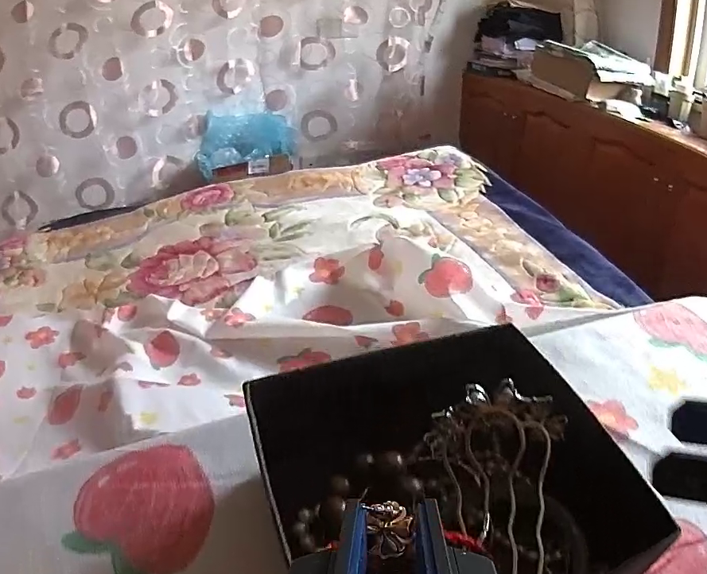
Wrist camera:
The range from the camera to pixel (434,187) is 125 cm.
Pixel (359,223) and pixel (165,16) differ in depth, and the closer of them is pixel (359,223).
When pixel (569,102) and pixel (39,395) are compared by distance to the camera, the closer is pixel (39,395).
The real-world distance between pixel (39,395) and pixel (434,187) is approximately 101 cm.
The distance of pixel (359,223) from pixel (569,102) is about 100 cm.
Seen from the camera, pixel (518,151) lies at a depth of 184 cm.
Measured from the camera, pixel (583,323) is 32 cm away.
